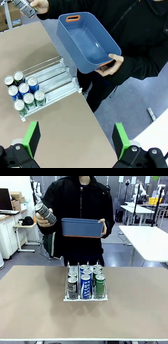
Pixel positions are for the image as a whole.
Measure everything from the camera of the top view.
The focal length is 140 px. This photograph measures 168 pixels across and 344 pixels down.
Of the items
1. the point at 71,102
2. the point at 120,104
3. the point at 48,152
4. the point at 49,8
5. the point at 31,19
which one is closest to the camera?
the point at 49,8

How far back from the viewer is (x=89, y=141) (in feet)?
2.34

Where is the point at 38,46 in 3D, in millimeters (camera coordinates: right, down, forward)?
(-308, -254, 873)

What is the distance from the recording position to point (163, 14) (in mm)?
494

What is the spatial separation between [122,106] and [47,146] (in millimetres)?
1434

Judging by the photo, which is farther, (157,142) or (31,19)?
(31,19)

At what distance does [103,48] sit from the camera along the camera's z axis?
0.68 metres

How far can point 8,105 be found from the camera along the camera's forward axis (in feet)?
2.22

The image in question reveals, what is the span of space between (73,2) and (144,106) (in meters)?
1.84

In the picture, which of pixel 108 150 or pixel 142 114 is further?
pixel 142 114

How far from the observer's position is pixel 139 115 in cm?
189.5

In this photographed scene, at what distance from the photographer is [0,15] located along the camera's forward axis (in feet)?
5.14

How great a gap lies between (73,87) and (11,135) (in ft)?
1.46

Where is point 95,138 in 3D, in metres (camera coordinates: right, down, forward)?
(0.070, 0.306, 0.728)

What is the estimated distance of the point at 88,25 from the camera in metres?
0.69

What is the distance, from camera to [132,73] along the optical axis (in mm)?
638

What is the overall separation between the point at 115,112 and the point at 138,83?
67.7 cm
